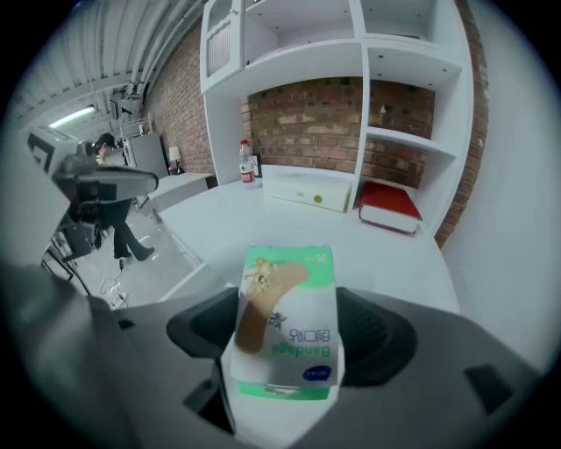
The real-world distance between the point at <344, 117> and the box at <289, 321> is approximately 29.2 inches.
The camera sees the box at <289, 321> at a depth of 2.8 inches.
The point at <344, 117> has a depth from the camera of 19.0 inches.
When the point at <184, 179> and the point at <383, 207> are compared by distance to the camera, the closer is the point at <383, 207>.
Between the point at <326, 182> and the point at <227, 184>, the one more in the foreground is the point at <326, 182>.
The depth of the point at <407, 218> is 10.7 inches.
The straight-line distance between the point at <326, 182> and the point at <227, 184> is 22.1 inches.
The distance between the lens and the point at <169, 168> is 60.6 inches.
